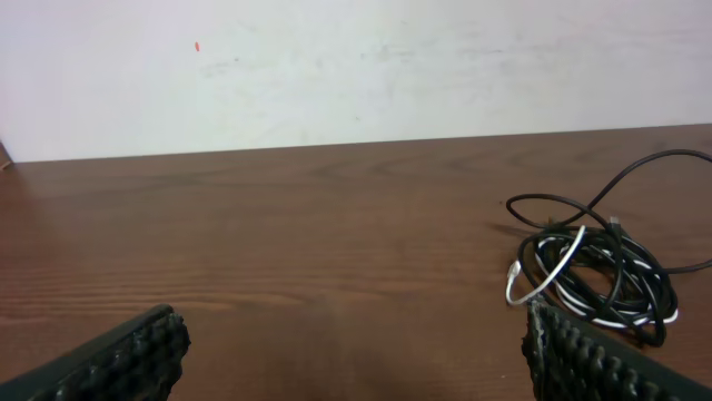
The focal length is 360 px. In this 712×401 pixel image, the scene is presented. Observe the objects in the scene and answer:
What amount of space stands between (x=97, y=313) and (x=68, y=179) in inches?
13.15

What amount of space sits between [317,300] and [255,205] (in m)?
0.19

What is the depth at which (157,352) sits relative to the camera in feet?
0.27

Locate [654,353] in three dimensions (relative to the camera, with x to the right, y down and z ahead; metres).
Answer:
(0.219, 0.113, 0.265)

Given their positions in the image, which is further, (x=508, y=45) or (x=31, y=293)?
(x=508, y=45)

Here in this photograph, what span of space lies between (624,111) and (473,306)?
0.54 m

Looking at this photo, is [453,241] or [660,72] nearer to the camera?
[453,241]

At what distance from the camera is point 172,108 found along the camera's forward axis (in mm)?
568

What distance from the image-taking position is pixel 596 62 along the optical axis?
575 mm

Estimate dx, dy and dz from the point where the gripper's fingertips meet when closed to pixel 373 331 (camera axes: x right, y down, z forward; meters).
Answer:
(0.012, 0.072, 0.196)

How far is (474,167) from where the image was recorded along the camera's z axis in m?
0.53

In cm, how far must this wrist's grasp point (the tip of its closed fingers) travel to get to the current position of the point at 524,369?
22.2

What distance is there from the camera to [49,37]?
1.656 ft

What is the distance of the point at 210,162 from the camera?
0.57 meters

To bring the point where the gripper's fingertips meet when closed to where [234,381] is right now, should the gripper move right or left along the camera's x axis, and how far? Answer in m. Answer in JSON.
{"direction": "left", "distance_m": 0.089}

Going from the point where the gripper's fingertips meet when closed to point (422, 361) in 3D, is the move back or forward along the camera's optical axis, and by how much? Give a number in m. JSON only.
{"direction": "forward", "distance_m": 0.173}

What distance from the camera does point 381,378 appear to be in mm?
258

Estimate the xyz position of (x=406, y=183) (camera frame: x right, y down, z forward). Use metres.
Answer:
(0.065, -0.024, 0.494)

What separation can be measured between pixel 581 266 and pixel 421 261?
0.495 feet

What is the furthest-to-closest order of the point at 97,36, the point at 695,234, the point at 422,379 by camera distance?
the point at 97,36 → the point at 695,234 → the point at 422,379

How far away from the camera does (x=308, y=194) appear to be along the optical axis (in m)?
0.48

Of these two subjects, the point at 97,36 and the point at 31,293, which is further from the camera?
the point at 97,36

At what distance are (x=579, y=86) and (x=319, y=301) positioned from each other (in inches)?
21.97

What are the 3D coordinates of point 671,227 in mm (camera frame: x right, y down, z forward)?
(341, 29, 390)

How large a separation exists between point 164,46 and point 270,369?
0.48 meters

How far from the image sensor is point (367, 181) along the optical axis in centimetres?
50.3

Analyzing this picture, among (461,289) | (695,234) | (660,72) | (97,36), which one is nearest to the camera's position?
(461,289)
